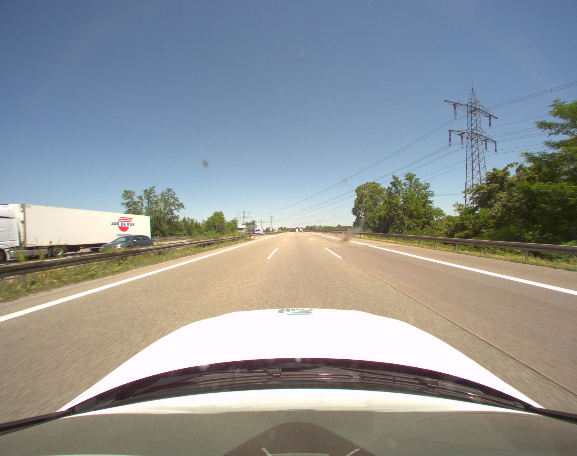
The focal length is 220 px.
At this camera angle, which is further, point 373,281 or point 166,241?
point 166,241

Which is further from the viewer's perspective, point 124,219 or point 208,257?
point 124,219

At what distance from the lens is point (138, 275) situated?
7596 mm

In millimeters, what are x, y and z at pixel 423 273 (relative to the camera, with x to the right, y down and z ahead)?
(4287, 1513, 7051)

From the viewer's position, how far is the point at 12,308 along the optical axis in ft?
14.6

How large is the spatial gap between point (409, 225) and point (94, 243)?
1391 inches

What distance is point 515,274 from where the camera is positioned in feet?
21.6

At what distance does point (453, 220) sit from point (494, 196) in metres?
3.31

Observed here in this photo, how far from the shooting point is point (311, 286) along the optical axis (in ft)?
18.6

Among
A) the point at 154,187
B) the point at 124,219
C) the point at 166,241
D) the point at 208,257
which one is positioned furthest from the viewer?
the point at 154,187

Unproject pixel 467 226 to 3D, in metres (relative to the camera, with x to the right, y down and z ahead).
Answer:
(15.45, -0.06, 19.07)

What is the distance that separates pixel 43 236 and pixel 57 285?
16.4m

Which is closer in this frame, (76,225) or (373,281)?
(373,281)

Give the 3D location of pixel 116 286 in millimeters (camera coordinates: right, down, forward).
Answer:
(-5018, 1692, 6149)

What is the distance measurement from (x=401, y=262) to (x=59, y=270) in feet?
41.2

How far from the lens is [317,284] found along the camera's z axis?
5845 mm

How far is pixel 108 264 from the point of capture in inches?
350

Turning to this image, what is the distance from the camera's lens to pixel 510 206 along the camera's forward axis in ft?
47.4

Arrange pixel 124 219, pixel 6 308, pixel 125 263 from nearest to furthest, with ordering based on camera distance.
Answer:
pixel 6 308 → pixel 125 263 → pixel 124 219

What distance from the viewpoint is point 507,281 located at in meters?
5.84

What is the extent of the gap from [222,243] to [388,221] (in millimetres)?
25207

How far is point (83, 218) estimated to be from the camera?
19.8 metres

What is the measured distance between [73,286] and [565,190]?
874 inches
